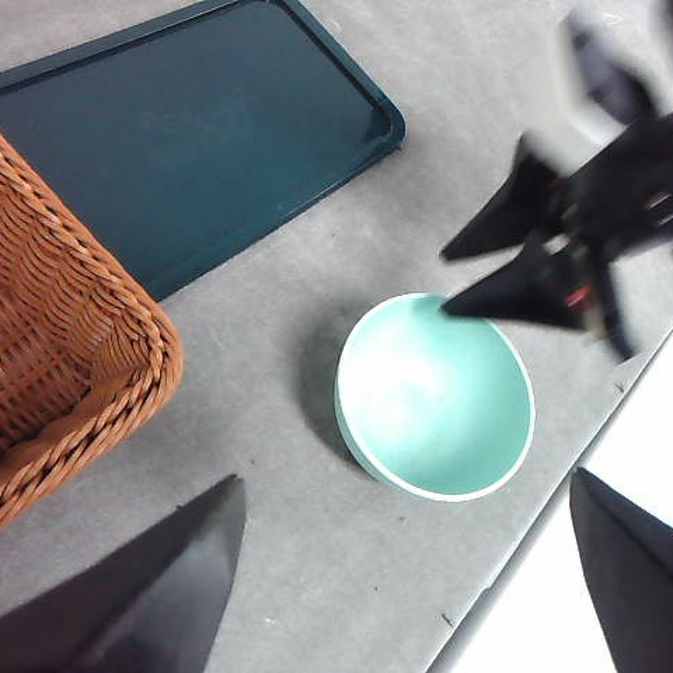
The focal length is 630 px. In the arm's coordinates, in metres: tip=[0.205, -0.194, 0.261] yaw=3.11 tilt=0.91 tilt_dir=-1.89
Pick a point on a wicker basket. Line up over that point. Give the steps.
Wicker basket: at (35, 352)
Where the gripper would land: (248, 613)
Gap right in the image ≈ -0.121 m
Gap up in the image ≈ 0.115 m
Image right, in the arm's axes = (cos(yaw), sin(yaw)) = (cos(3.11), sin(3.11)) = (-1.000, 0.032)
Image up, in the arm's axes = (-sin(yaw), cos(yaw)) = (-0.032, -1.000)
Move = gap right * image right + gap up * image up = -0.121 * (-1.000, 0.032) + 0.115 * (-0.032, -1.000) = (0.117, -0.119) m
Target = tip + move = (0.205, -0.194) + (0.117, -0.119) = (0.322, -0.313) m
Distance to move = sqrt(0.117^2 + (-0.119)^2) = 0.167 m
Already lined up (within 0.02 m)? 0.167 >= 0.02, so no
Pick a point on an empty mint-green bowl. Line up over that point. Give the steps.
Empty mint-green bowl: at (435, 396)
Where the gripper would land: (248, 613)
Gap right in the image ≈ 0.103 m
Gap up in the image ≈ 0.131 m
Image right, in the arm's axes = (cos(yaw), sin(yaw)) = (cos(3.11), sin(3.11)) = (-1.000, 0.032)
Image up, in the arm's axes = (-sin(yaw), cos(yaw)) = (-0.032, -1.000)
Move = gap right * image right + gap up * image up = 0.103 * (-1.000, 0.032) + 0.131 * (-0.032, -1.000) = (-0.107, -0.128) m
Target = tip + move = (0.205, -0.194) + (-0.107, -0.128) = (0.098, -0.322) m
Distance to move = sqrt((-0.107)^2 + (-0.128)^2) = 0.167 m
Already lined up (within 0.02 m)? 0.167 >= 0.02, so no
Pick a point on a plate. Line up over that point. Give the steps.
Plate: at (191, 139)
Where the gripper would land: (248, 613)
Gap right in the image ≈ -0.071 m
Gap up in the image ≈ 0.276 m
Image right, in the arm's axes = (cos(yaw), sin(yaw)) = (cos(3.11), sin(3.11)) = (-1.000, 0.032)
Image up, in the arm's axes = (-sin(yaw), cos(yaw)) = (-0.032, -1.000)
Move = gap right * image right + gap up * image up = -0.071 * (-1.000, 0.032) + 0.276 * (-0.032, -1.000) = (0.062, -0.278) m
Target = tip + move = (0.205, -0.194) + (0.062, -0.278) = (0.267, -0.472) m
Distance to move = sqrt(0.062^2 + (-0.278)^2) = 0.285 m
Already lined up (within 0.02 m)? 0.285 >= 0.02, so no
